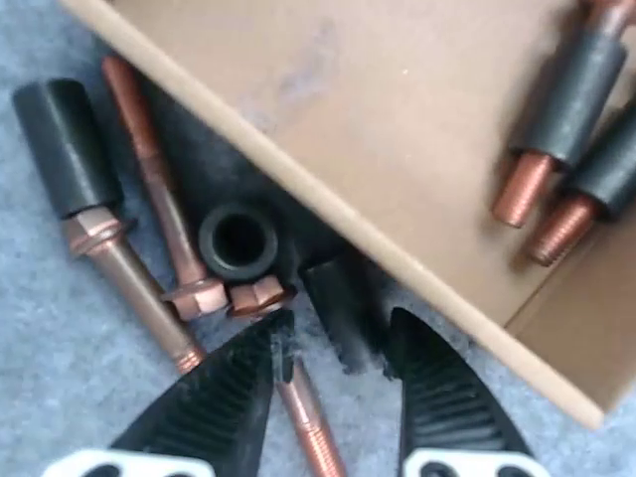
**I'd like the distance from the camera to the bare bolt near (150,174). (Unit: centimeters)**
approximately 12.0 cm

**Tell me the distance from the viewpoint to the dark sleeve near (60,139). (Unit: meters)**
approximately 0.113 m

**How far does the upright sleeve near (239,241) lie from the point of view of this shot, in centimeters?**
approximately 11.0 cm

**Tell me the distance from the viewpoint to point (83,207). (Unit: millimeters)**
approximately 113 mm

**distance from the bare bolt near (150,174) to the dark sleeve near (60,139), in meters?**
approximately 0.022 m

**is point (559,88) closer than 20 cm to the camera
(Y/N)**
Y

